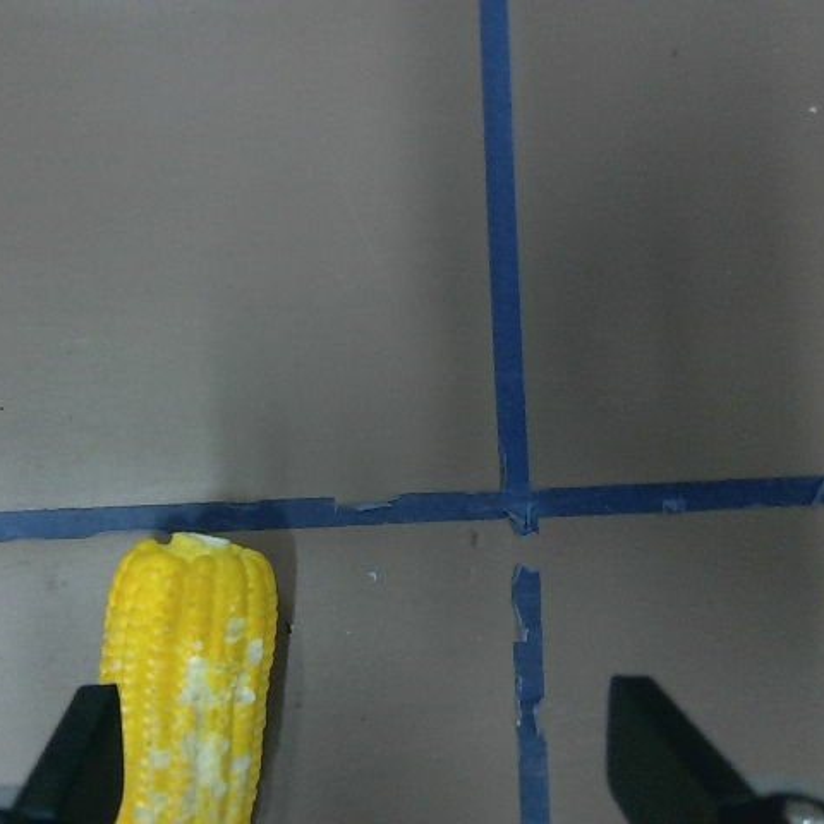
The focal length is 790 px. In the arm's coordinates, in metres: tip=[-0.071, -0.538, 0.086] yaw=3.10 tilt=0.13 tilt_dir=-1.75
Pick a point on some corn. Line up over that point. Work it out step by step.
Corn: pixel (191, 617)
Spot straight below the gripper: (332, 606)
Offset right in the picture: about -0.039 m
Offset up in the picture: about 0.005 m
Picture right, in the arm's axes = (cos(yaw), sin(yaw)) = (cos(3.10), sin(3.10)) = (-0.999, 0.042)
Picture up, in the arm's axes = (-sin(yaw), cos(yaw)) = (-0.042, -0.999)
Move = offset right * picture right + offset up * picture up = -0.039 * (-0.999, 0.042) + 0.005 * (-0.042, -0.999) = (0.039, -0.007) m
New position = tip + move = (-0.071, -0.538) + (0.039, -0.007) = (-0.032, -0.545) m
Length of the move = sqrt(0.039^2 + (-0.007)^2) = 0.040 m
Already lined up (within 0.02 m)? 0.040 >= 0.02, so no
